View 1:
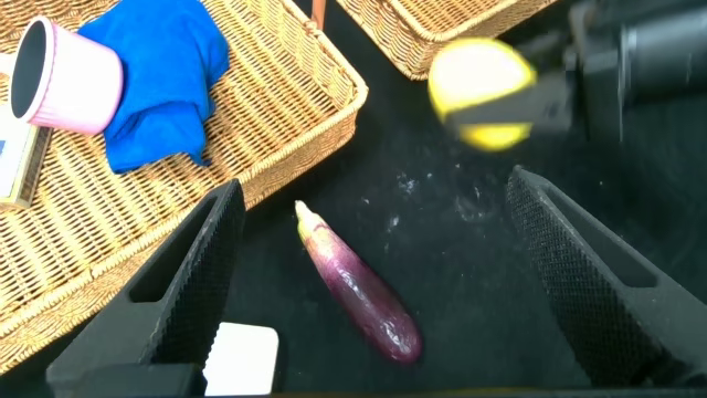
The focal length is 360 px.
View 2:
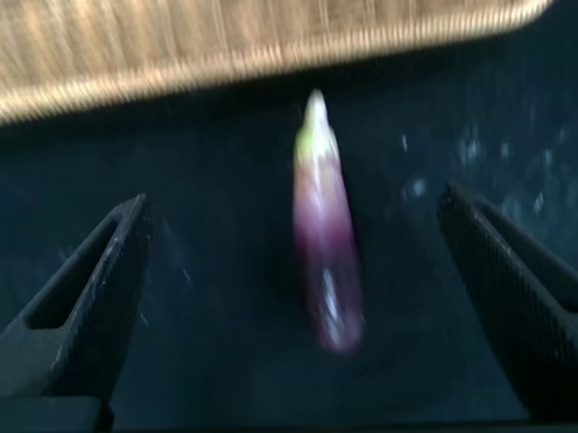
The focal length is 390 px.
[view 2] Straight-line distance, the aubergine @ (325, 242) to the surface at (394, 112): 100 mm.
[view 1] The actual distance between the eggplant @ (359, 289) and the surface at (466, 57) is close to 195 mm.
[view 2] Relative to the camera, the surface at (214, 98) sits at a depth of 240 mm.
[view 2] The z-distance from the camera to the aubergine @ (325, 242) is 246 mm.
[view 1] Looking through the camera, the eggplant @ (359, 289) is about 300 mm away.
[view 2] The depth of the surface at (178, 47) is 218 mm.
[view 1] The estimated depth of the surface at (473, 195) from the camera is 388 mm.
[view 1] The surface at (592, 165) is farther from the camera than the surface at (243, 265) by 97 mm.
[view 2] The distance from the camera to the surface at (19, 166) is 230 mm.
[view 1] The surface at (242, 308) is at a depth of 315 mm.
